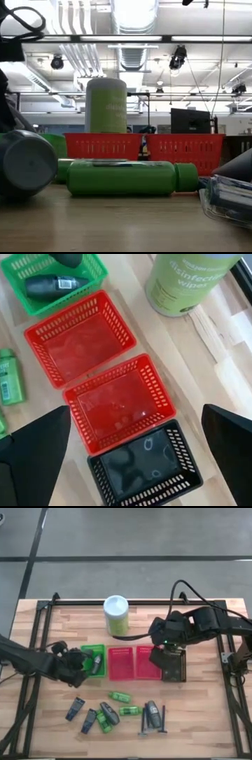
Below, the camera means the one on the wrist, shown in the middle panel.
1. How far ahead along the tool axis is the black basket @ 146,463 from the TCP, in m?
0.228 meters
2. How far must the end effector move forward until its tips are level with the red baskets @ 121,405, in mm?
275 millimeters
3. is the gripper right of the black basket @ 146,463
nope
